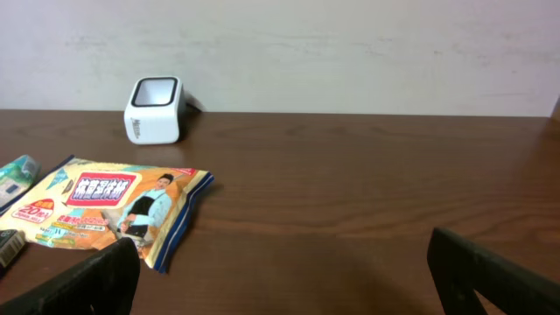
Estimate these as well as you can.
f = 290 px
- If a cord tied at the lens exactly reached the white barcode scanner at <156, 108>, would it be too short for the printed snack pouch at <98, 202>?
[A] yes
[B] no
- B
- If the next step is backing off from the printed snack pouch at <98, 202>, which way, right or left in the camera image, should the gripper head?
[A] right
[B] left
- A
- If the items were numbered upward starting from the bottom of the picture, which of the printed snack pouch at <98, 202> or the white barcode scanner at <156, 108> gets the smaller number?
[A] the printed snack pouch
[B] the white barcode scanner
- A
